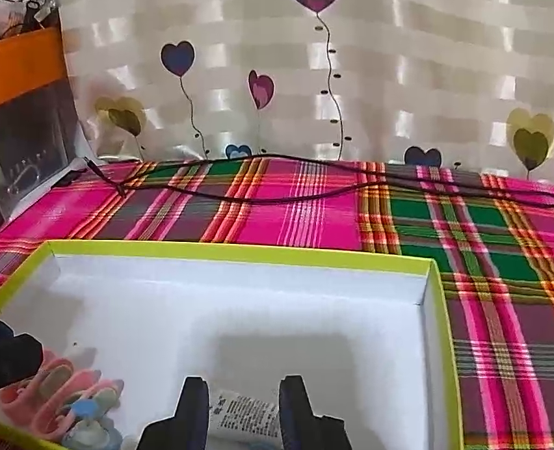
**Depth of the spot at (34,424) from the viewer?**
Around 0.149 m

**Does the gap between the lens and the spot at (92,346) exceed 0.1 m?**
Yes

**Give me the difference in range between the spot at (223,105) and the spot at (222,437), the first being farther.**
Around 0.331 m

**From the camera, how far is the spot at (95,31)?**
Around 0.400 m

